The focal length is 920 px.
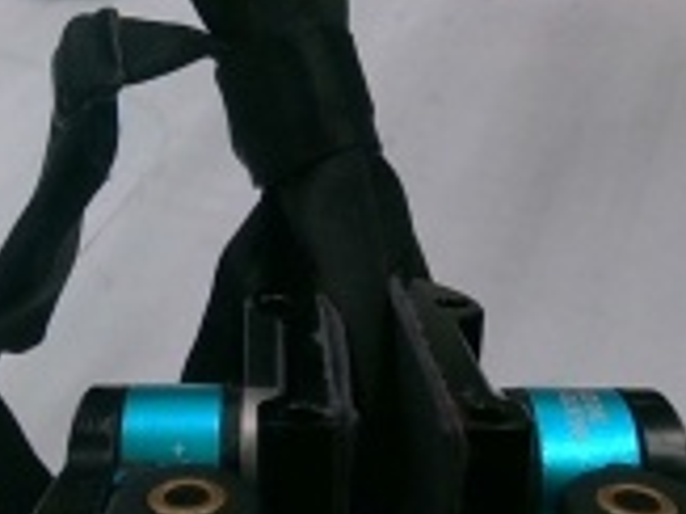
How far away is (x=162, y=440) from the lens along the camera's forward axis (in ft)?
0.26

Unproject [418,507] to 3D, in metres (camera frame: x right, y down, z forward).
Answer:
(0.007, 0.023, 0.083)

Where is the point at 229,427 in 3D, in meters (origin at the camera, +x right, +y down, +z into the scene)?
(-0.010, 0.015, 0.077)

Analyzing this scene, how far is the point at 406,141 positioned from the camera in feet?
1.06

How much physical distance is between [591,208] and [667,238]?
25 mm

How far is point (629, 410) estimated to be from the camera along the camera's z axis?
0.08m

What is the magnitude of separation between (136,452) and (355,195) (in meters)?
0.03

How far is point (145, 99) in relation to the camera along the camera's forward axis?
1.068 feet

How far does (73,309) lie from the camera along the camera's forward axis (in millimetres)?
254

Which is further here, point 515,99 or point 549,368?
point 515,99

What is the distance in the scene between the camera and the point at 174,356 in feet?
0.81

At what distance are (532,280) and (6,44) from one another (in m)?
0.21

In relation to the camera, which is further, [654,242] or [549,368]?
[654,242]

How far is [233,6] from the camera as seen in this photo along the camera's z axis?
92 mm

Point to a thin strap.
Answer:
(27, 263)

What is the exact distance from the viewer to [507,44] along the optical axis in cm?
37.0

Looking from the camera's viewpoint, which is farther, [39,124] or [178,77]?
[178,77]

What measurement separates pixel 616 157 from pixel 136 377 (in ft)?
0.60
